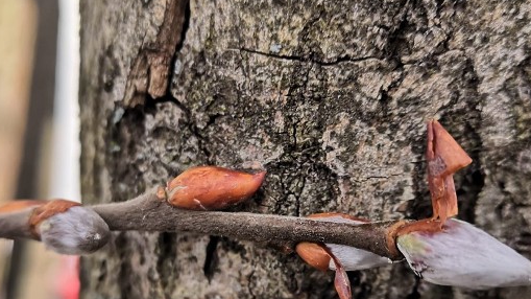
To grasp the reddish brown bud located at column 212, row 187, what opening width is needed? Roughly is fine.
6 mm
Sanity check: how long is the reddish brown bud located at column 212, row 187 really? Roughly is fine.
13 mm
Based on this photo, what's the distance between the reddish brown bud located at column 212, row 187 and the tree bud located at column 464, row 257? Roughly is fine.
34 mm
